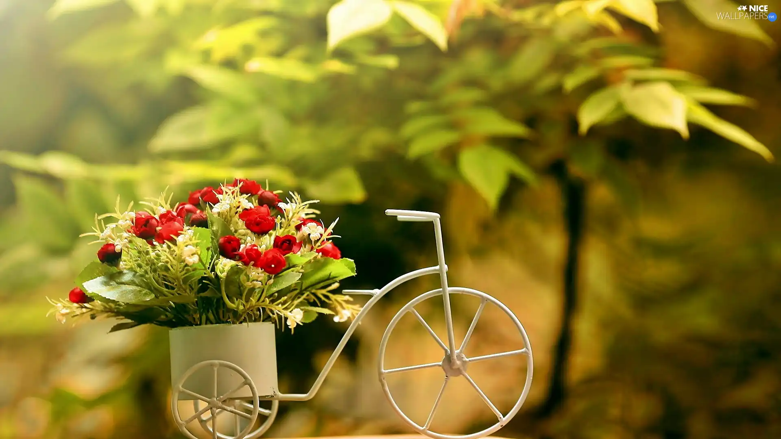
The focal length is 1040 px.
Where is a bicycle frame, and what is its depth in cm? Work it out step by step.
Location: (382, 293)
Endpoints: (302, 399), (442, 241)
Span in pixels = sqrt((442 - 302)^2 + (399 - 241)^2) = 211 px
Actual span: about 15.4 cm
Depth = focal length * actual span / span in pixels = 1040 * 15.4 / 211 = 75.9 cm
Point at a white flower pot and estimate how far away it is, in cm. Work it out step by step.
Location: (226, 349)
Endpoints: (171, 356), (275, 359)
Span in pixels = sqrt((275 - 171)^2 + (359 - 356)^2) = 104 px
Actual span: about 7.3 cm
Depth = focal length * actual span / span in pixels = 1040 * 7.3 / 104 = 73.0 cm
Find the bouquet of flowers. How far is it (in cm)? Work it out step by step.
Location: (214, 263)
Endpoints: (50, 300), (352, 261)
Span in pixels = sqrt((352 - 50)^2 + (300 - 261)^2) = 305 px
Actual span: about 21.4 cm
Depth = focal length * actual span / span in pixels = 1040 * 21.4 / 305 = 73.0 cm
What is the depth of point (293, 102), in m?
1.006
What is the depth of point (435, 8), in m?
1.013
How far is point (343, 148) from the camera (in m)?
1.004
